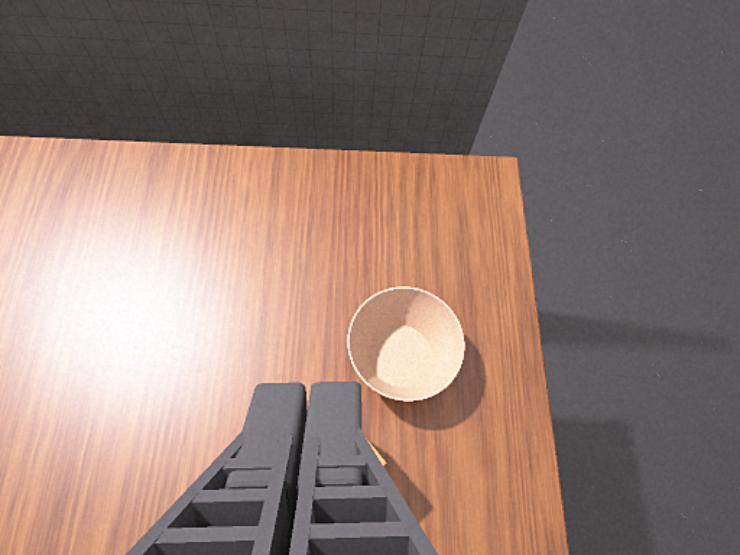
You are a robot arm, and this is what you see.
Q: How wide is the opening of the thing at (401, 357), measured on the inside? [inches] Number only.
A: 3.8
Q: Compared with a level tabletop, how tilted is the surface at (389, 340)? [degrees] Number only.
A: 0
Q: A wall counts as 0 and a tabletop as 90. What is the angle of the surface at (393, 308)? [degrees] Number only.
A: 25
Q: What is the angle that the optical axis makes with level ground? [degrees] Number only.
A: 67
